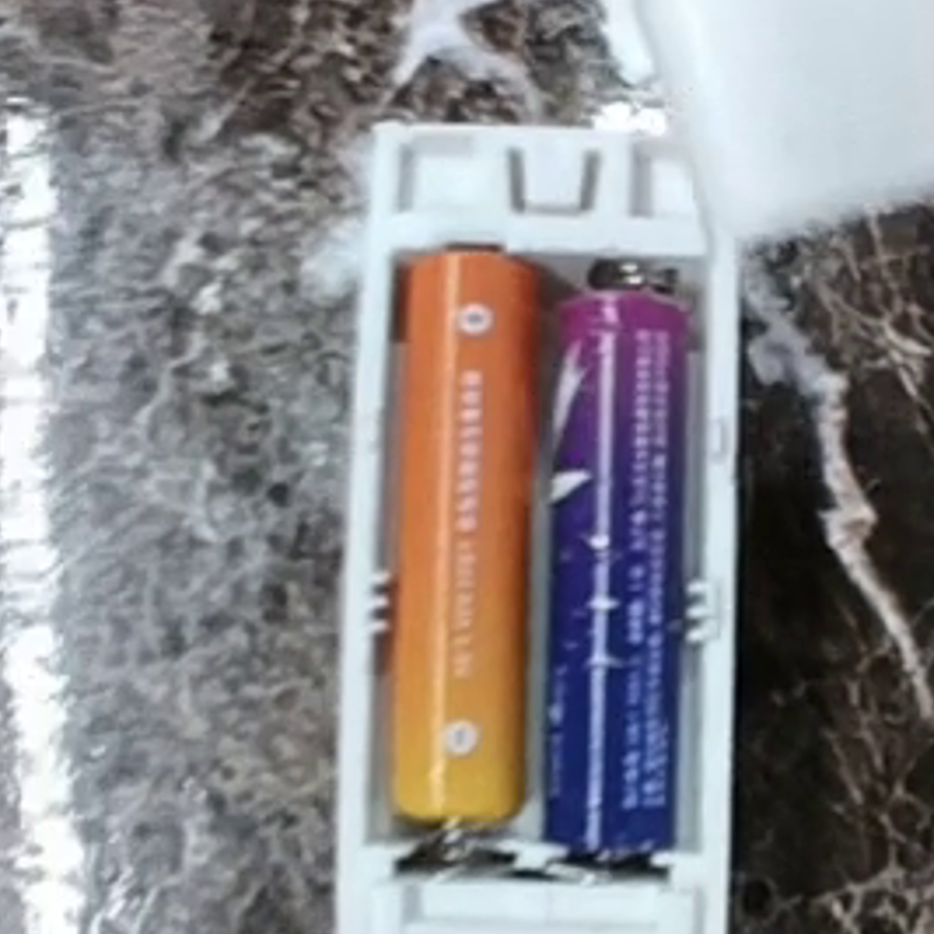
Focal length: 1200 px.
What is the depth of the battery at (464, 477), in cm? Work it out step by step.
Actual size ≈ 4.1 cm
Edge pixels: (455, 824), (471, 254)
Size in the image = sqrt((471 - 455)^2 + (824 - 254)^2) = 570 px
Depth = focal length * actual size / size in the image = 1200 * 4.1 / 570 = 8.6 cm
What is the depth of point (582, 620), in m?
0.086
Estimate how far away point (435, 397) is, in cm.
8.6
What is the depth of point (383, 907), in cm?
8.2
